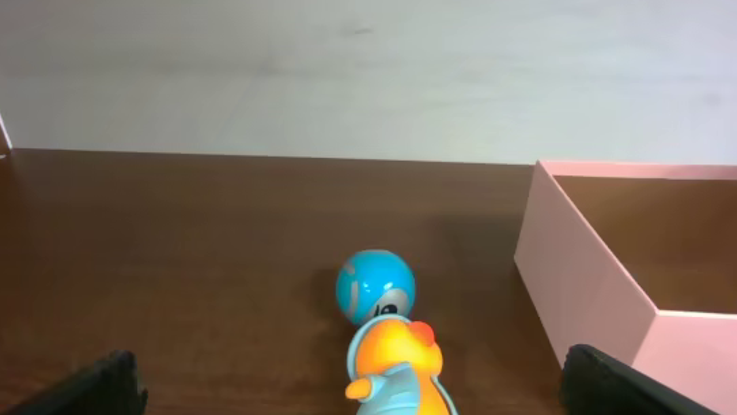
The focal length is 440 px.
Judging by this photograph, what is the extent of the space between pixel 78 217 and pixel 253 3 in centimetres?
32.7

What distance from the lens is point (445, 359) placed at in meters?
0.318

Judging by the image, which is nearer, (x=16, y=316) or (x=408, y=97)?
(x=16, y=316)

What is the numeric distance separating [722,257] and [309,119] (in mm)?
481

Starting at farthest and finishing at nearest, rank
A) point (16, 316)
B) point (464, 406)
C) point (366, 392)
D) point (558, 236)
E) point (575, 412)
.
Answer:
point (16, 316), point (558, 236), point (464, 406), point (366, 392), point (575, 412)

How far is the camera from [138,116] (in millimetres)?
622

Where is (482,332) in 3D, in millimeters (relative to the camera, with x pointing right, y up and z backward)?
(88, -97, -343)

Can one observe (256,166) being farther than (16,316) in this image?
Yes

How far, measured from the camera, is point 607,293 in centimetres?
25.2

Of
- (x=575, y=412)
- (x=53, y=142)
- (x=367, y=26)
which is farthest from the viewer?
(x=53, y=142)

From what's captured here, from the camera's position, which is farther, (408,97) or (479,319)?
(408,97)

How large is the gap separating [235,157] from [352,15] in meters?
0.253

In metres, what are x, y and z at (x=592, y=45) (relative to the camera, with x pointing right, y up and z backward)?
(0.276, 0.200, -0.552)

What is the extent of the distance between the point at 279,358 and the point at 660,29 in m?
0.573

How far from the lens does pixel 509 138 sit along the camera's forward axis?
615 millimetres

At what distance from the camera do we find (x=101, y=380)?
78 mm

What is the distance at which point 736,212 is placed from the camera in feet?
1.239

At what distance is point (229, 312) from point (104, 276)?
0.134 meters

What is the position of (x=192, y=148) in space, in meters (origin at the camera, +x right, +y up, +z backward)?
(-0.259, 0.086, -0.643)

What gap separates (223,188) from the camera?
0.547m

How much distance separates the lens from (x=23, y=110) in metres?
0.626

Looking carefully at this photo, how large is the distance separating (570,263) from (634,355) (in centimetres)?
8.0

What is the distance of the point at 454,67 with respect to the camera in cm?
57.3
